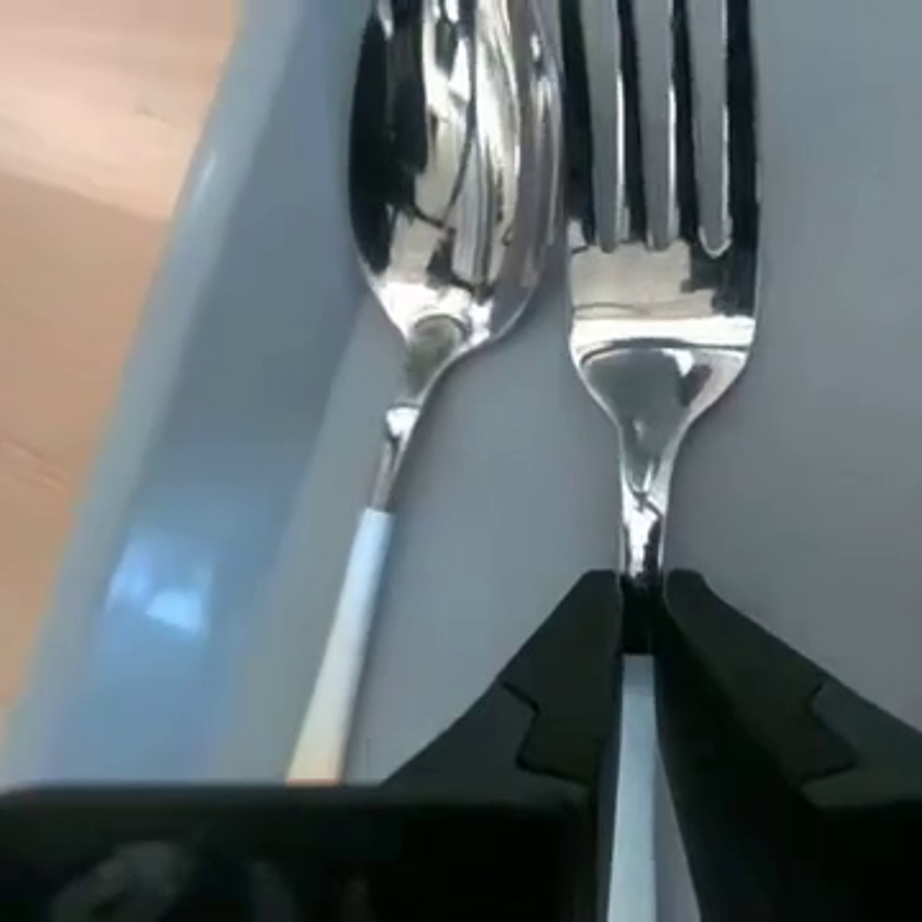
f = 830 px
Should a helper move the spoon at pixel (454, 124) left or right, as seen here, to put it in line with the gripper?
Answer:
right
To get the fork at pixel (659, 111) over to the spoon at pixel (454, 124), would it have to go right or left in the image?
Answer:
left
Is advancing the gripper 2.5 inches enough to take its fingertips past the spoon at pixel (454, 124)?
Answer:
Yes
